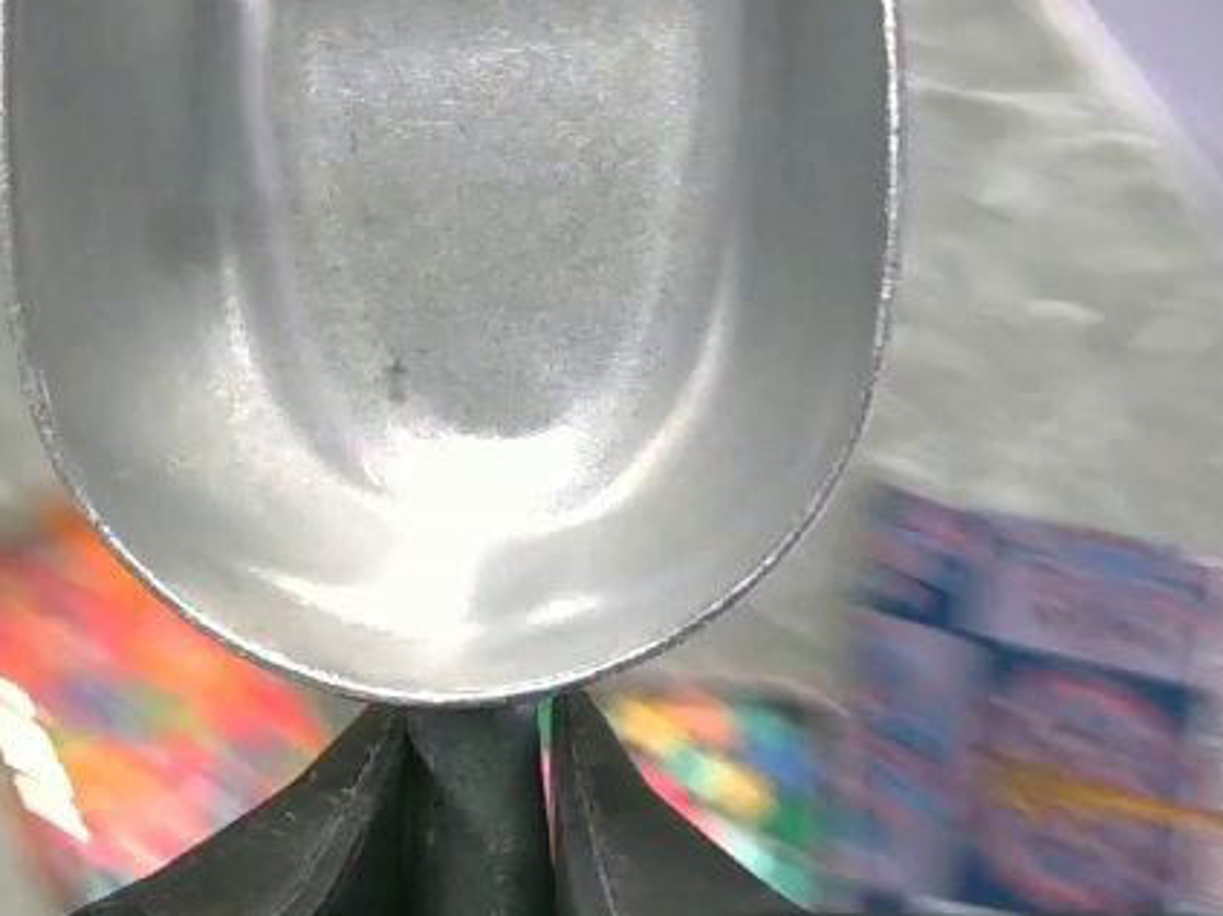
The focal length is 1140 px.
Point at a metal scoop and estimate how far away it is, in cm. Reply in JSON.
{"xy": [446, 261], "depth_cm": 12.7}
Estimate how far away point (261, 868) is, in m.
0.09
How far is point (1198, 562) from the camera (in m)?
0.52
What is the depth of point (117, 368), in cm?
11.3
